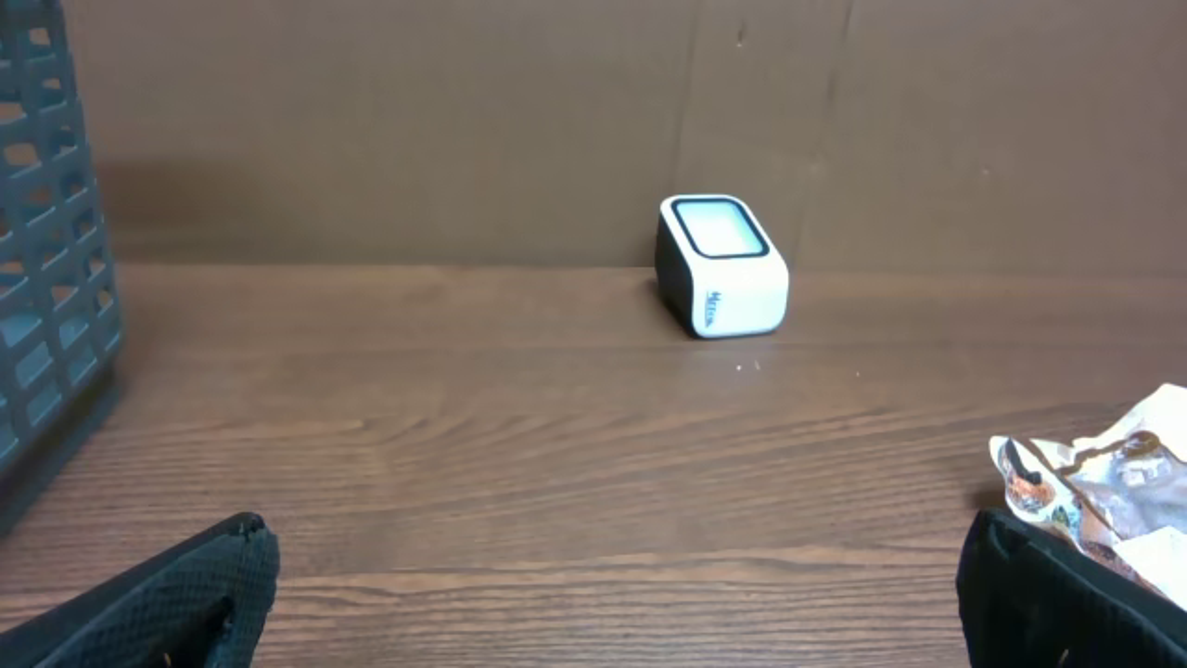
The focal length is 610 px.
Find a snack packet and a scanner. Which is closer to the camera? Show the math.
Snack packet: pixel (1095, 481), depth ~ 34.2 cm
Scanner: pixel (724, 264), depth ~ 49.2 cm
Compare the depths: 34.2 < 49.2
Closer: snack packet
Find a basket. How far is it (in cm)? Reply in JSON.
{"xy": [47, 262], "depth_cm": 30.5}
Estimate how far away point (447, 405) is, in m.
0.407
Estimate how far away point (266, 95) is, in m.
0.532
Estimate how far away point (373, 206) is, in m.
0.588
